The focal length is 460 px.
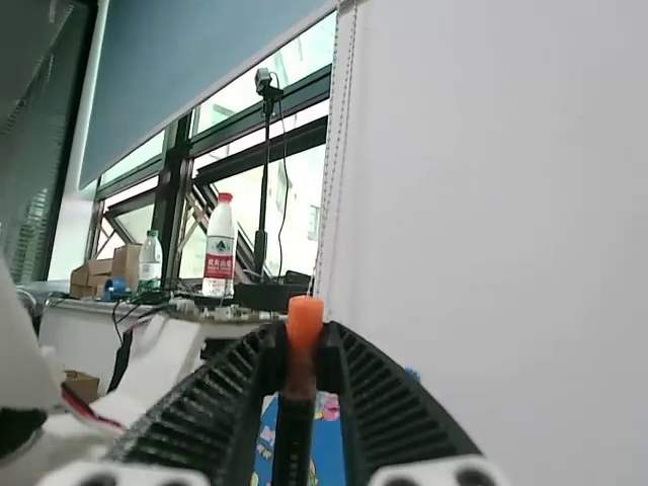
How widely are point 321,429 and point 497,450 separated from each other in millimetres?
197

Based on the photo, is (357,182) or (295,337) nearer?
(295,337)

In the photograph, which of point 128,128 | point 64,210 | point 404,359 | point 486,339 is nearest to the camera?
point 486,339

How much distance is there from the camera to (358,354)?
115 mm

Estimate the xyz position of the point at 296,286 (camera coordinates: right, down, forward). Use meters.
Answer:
(-0.060, 0.068, 0.727)

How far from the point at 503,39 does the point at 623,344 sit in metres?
0.35

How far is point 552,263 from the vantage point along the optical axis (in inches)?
17.55

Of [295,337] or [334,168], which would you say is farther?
[334,168]

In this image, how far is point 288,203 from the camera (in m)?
1.07

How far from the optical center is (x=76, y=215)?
2083mm

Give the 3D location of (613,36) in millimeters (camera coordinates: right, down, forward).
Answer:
(272, -202, 444)

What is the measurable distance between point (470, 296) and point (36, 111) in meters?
2.34

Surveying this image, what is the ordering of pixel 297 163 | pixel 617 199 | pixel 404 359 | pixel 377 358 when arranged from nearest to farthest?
pixel 377 358 → pixel 617 199 → pixel 404 359 → pixel 297 163

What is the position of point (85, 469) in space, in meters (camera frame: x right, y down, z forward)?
(-0.038, 0.035, 0.070)

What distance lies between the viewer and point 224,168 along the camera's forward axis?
1337 mm

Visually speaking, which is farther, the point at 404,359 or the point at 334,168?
the point at 334,168

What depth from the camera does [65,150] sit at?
7.082ft

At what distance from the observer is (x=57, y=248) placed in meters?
2.02

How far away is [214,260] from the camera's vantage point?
932mm

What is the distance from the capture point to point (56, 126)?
2164mm

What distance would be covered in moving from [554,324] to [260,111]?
3.257 ft

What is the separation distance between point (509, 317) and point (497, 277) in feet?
0.14

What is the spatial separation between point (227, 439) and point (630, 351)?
1.347 ft
